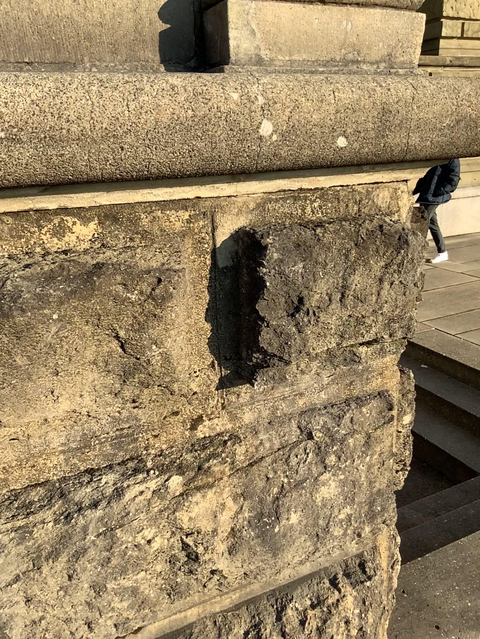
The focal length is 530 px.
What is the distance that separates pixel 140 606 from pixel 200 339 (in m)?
0.54

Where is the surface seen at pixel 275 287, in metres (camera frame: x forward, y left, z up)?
(0.95, -0.06, 0.05)

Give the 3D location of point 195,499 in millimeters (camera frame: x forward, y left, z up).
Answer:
(1020, 84, -359)

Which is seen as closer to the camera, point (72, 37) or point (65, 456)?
point (72, 37)

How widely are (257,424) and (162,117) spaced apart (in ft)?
2.15

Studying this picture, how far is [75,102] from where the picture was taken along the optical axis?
692 mm

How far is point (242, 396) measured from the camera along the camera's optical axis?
1.11 m

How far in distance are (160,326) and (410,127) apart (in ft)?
1.81

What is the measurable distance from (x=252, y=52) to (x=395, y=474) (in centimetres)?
110

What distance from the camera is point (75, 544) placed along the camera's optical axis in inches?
35.9

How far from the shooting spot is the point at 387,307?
3.54ft

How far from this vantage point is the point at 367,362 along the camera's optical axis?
119cm

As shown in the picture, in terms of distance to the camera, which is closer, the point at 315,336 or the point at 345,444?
the point at 315,336

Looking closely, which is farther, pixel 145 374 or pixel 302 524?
pixel 302 524

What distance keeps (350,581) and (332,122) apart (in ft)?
3.55

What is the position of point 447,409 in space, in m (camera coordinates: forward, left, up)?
(3.88, -1.52, -0.71)

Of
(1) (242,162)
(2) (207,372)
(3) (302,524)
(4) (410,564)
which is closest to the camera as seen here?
(1) (242,162)

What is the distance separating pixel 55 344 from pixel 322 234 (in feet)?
1.67

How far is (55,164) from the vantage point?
0.71 metres

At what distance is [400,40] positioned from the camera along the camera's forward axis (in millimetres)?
1026

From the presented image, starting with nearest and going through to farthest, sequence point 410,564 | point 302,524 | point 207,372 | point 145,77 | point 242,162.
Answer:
point 145,77 → point 242,162 → point 207,372 → point 302,524 → point 410,564

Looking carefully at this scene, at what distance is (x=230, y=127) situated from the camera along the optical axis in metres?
0.79

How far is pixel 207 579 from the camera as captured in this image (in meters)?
1.10
